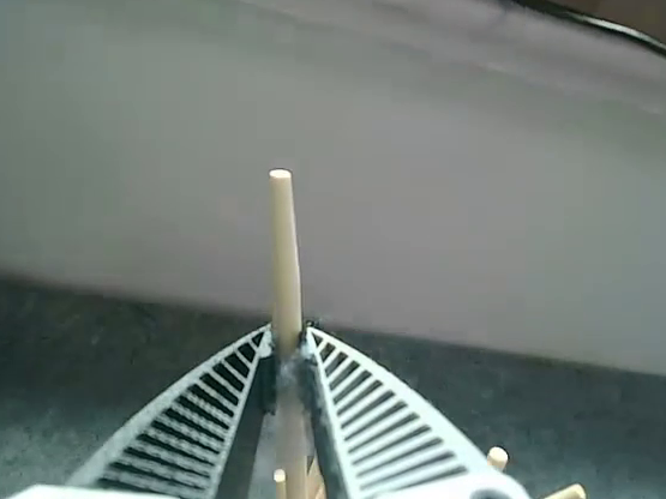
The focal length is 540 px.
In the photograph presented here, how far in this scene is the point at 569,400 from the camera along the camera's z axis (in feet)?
1.417

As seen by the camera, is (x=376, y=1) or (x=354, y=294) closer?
(x=376, y=1)

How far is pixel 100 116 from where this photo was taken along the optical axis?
0.970ft

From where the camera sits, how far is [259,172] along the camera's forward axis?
32.4 cm

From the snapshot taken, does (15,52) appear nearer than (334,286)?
Yes

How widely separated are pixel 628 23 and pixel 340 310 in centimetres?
26.2

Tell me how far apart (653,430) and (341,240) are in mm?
292

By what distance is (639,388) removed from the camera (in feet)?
1.507

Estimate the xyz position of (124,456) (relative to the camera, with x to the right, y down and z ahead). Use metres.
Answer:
(-0.033, 0.033, 0.085)

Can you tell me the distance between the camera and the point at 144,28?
0.851 feet

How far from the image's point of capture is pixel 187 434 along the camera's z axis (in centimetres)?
9.2

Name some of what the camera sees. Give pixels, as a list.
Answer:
- chopstick (281, 247)

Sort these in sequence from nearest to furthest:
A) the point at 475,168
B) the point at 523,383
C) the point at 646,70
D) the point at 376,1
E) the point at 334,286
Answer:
the point at 376,1 < the point at 646,70 < the point at 475,168 < the point at 334,286 < the point at 523,383

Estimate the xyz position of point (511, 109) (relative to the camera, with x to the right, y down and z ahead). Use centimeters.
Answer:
(9.4, -7.4, 29.2)

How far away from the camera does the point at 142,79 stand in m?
0.280

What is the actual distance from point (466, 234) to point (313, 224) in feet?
0.332

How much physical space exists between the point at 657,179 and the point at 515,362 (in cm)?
18.3

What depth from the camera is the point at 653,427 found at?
0.434 m
